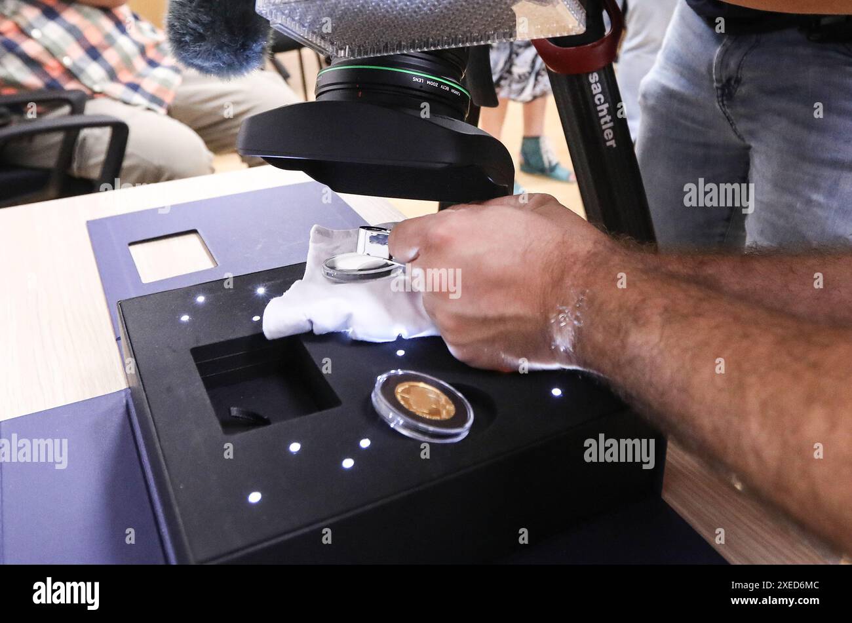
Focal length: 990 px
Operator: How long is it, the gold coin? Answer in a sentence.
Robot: The estimated length of the gold coin is 3.4 centimetres.
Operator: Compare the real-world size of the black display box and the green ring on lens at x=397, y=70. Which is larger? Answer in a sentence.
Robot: Judging true size, the larger of the black display box and the green ring on lens at x=397, y=70 is the black display box.
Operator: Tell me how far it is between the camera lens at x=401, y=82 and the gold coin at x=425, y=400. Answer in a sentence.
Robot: The 3D distance between the camera lens at x=401, y=82 and the gold coin at x=425, y=400 comes to 17.1 centimetres.
